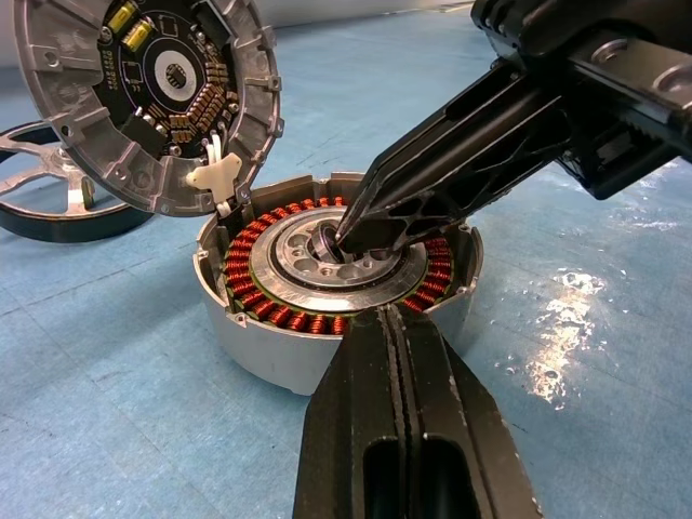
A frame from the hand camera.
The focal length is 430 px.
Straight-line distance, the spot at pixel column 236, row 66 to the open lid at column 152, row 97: four centimetres.
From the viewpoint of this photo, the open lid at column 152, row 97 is fourteen centimetres away.
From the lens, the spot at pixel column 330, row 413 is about seven centimetres away.
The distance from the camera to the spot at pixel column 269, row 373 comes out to twelve centimetres.
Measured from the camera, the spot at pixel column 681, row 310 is seventeen centimetres away.
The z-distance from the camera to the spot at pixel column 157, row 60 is fourteen centimetres.
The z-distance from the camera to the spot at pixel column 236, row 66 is sixteen centimetres.
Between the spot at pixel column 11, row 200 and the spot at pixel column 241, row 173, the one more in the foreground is the spot at pixel column 241, row 173.
